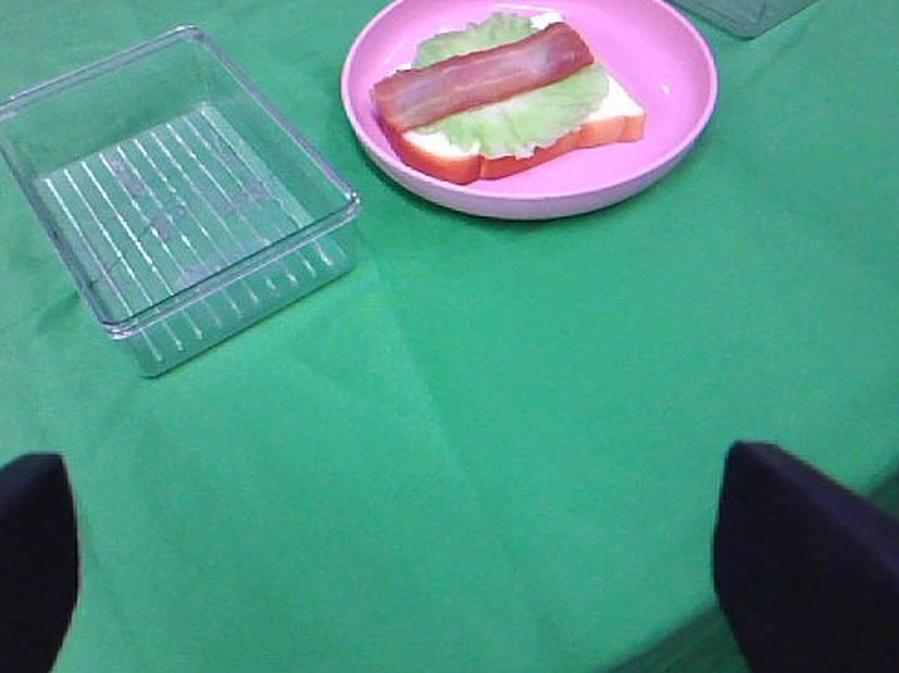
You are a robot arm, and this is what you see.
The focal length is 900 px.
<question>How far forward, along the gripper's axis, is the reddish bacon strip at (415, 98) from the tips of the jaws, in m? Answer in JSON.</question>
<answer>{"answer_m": 0.412}</answer>
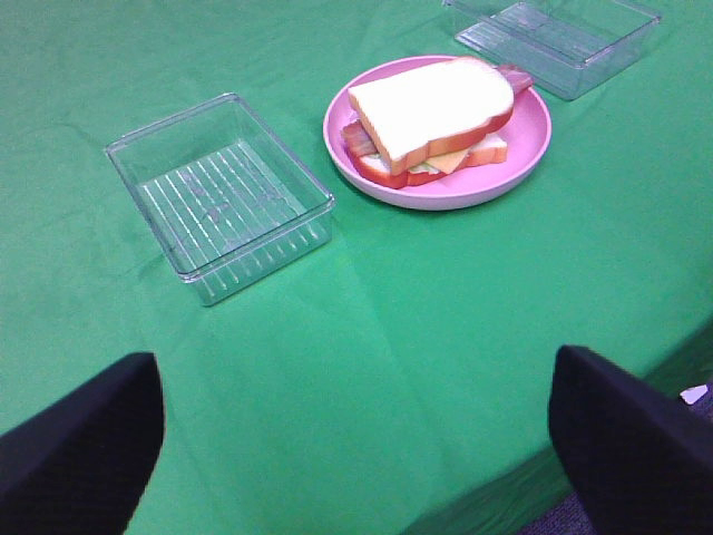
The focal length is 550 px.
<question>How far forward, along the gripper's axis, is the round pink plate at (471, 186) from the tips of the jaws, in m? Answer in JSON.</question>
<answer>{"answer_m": 0.379}</answer>
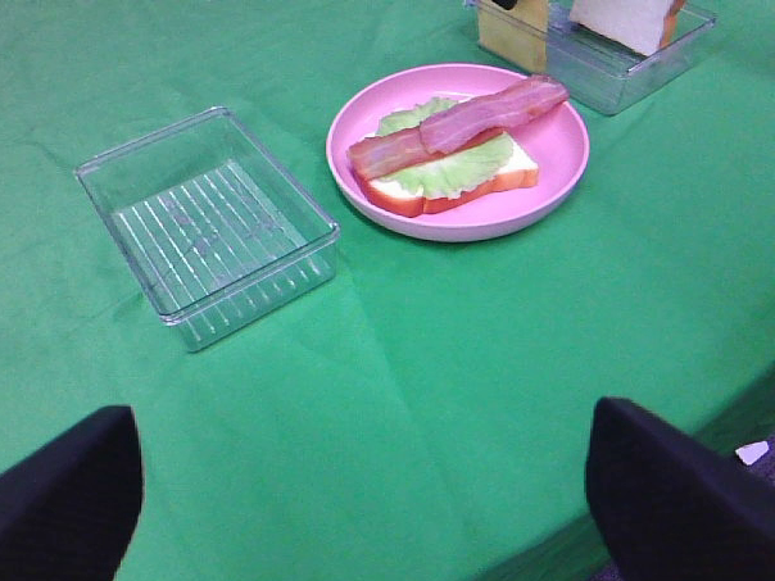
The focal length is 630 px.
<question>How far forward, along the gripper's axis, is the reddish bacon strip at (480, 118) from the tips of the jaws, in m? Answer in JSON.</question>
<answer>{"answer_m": 0.433}</answer>
